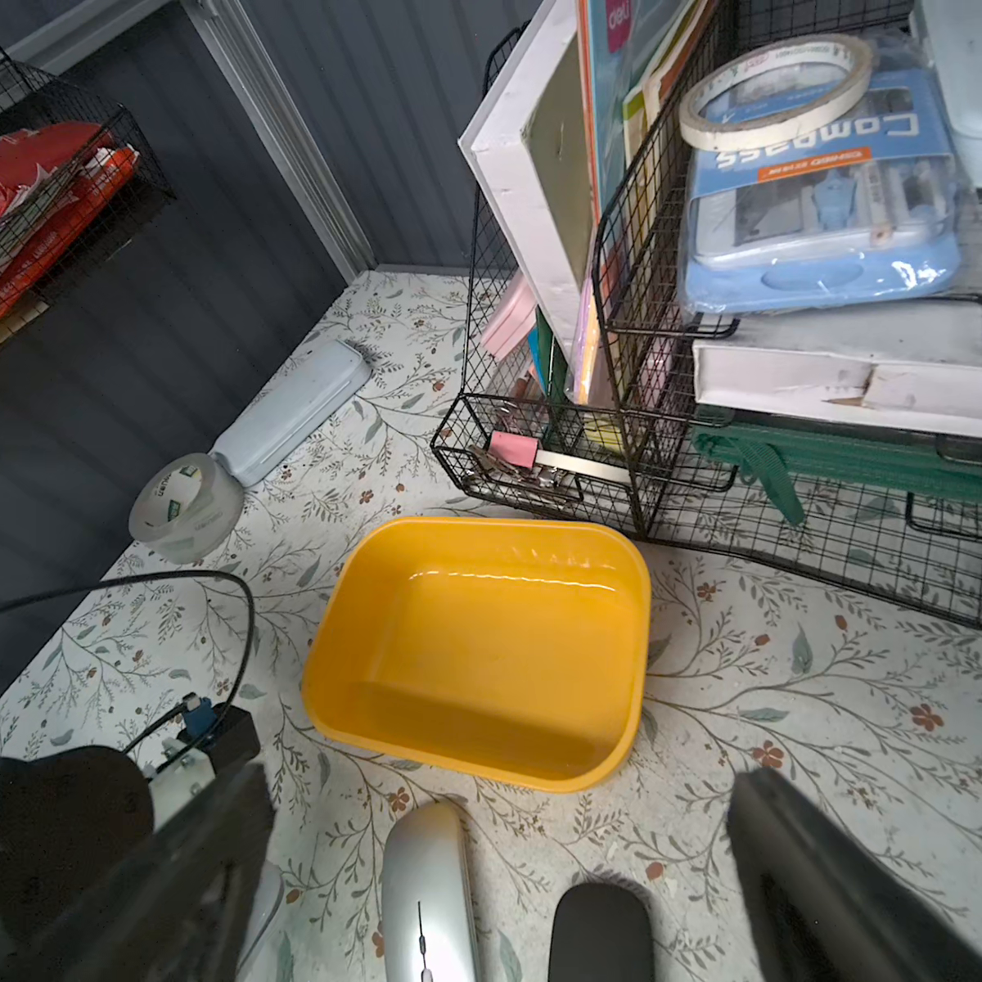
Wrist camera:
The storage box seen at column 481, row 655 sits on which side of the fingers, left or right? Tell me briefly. left
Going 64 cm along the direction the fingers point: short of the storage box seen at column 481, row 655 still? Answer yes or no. No.
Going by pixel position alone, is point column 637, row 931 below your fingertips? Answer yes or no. Yes.
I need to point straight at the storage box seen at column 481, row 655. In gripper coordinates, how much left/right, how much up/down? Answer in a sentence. It's 2.3 cm left and 21.9 cm down in the gripper's frame.
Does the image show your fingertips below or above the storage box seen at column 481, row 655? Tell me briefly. In the image, the fingertips are below the storage box seen at column 481, row 655.
